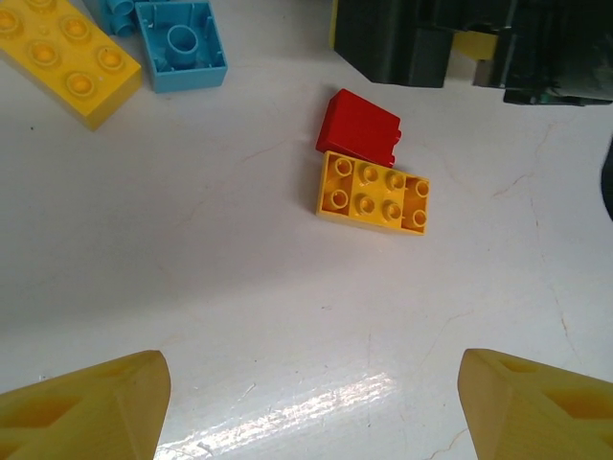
For a robot that picked up the yellow brick at (48, 37), which way would it carry it to reach the light-blue studded plastic brick at (186, 57), left or right in the frame?
Right.
Assess: does a 20 centimeters forward motion of the gripper take the fingertips past the yellow brick at (48, 37)? Return a boolean.
True
